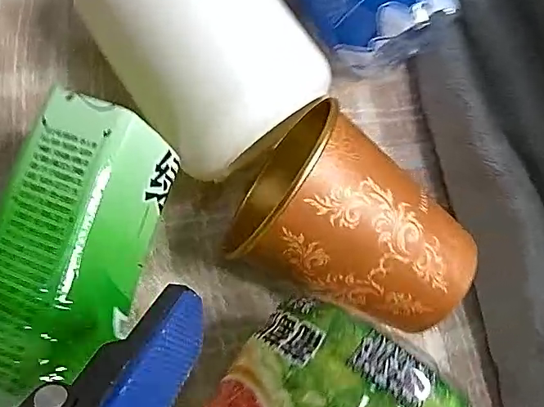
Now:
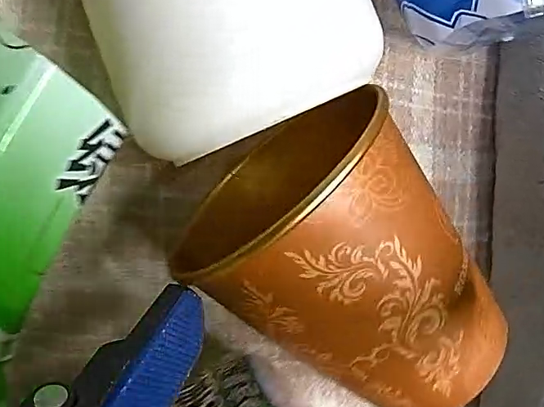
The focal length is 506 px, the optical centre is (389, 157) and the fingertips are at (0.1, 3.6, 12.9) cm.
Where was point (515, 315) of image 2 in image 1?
[483, 237]
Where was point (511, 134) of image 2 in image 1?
[438, 121]
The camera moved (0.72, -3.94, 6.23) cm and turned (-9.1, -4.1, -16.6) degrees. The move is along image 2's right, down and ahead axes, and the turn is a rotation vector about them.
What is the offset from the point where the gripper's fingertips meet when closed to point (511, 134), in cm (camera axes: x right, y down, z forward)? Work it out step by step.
Match in image 1: (438, 121)
Lens distortion: small
Without the rotation = (438, 121) rotated by (9.1, 4.1, 16.6) degrees = (496, 60)
Shift in y = 60 - 134 = -74 px
Pixels from centre = 60 - 157 = -97 px
Depth = (focal length · move down - pixels from centre · move ahead) / shift = (506 · (-3.94) - (-97) · 6.23) / (-74) = (-1993.64 - (-604.31)) / (-74) = -1389.33 / (-74) = 18.8 cm
Right of the camera = (x - centre x) · depth / focal length = (511 - 389) · 18.8 / 506 = 4.5 cm
Down from the camera = (y - centre y) · depth / focal length = (134 - 157) · 18.8 / 506 = -0.9 cm
Offset = (right, down, depth) - fingertips = (4.5, -0.9, 18.8) - (0.1, 3.6, 12.9) = (4.4, -4.5, 5.9) cm
Between the fingers? no
